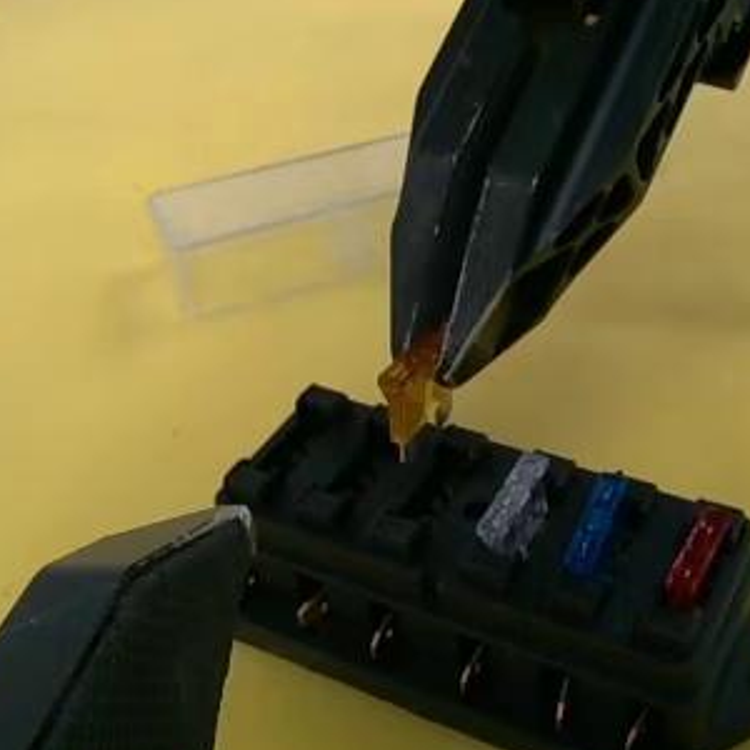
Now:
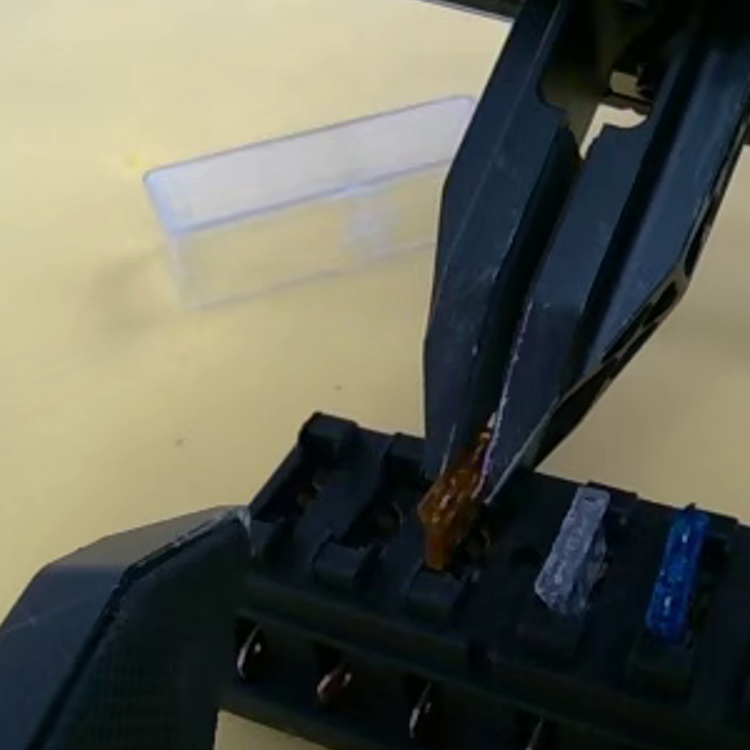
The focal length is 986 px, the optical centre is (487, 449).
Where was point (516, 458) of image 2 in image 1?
moved
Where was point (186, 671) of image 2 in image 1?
on the gripper
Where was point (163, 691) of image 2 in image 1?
on the gripper
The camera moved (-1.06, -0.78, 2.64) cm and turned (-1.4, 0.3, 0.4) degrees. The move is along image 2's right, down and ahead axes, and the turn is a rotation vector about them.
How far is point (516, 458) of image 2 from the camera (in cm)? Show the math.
Match in image 1: it moved, so can't triangulate
Depth by eye ≈ 14.2 cm
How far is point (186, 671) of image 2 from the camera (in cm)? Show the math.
Match in image 1: it moves with the camera, so can't triangulate
Depth by eye ≈ 8.3 cm
